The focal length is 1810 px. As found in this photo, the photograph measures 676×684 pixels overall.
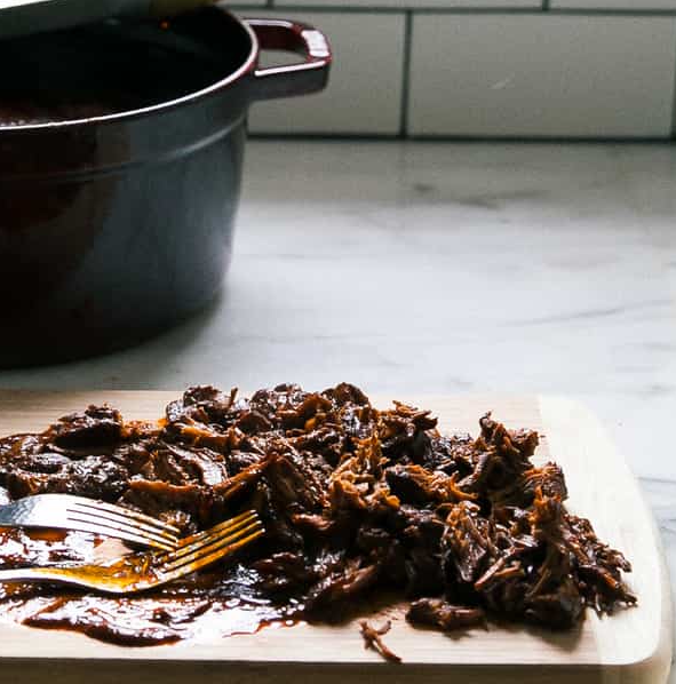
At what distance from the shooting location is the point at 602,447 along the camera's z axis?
92cm

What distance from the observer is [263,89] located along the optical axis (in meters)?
1.07

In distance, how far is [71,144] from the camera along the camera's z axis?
0.95 meters

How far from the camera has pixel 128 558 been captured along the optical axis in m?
0.81

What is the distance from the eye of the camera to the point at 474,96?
1.39 m

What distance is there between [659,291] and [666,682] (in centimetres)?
43

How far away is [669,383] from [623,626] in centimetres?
29

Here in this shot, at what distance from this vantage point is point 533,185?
1.33 metres

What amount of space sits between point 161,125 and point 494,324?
0.84 feet

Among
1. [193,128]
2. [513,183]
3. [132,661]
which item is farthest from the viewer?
[513,183]

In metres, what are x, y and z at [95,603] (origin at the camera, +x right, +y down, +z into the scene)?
(-0.10, 0.11, 0.78)

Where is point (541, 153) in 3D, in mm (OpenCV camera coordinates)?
(156, -145, 1391)

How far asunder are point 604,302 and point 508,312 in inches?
2.6

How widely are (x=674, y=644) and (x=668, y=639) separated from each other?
3 cm

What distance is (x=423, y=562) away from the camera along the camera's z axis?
2.61 feet

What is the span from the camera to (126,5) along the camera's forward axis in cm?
106

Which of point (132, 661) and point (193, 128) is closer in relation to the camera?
point (132, 661)

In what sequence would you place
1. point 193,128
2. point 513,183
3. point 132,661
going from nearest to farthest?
point 132,661 < point 193,128 < point 513,183

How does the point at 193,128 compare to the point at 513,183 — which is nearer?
the point at 193,128

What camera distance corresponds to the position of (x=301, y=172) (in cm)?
135

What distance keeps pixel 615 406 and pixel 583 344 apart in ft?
0.26

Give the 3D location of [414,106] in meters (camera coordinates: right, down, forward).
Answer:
(0.06, -0.18, 1.40)

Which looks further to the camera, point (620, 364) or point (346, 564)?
point (620, 364)
